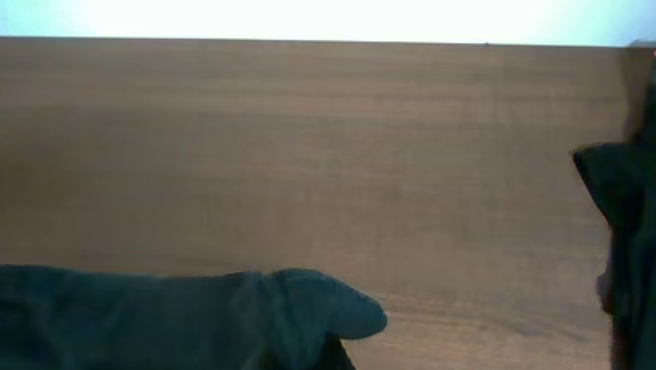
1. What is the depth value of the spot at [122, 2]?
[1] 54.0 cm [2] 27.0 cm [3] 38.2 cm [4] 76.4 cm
4
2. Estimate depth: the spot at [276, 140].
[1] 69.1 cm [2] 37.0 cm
1
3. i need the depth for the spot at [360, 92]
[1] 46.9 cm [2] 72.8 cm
2
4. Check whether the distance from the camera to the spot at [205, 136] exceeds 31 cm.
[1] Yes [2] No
1
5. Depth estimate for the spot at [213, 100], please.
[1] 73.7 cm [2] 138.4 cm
1
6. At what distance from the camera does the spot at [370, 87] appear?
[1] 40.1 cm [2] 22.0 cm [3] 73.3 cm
3
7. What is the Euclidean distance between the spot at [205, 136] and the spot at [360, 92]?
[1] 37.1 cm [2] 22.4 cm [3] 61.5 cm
2
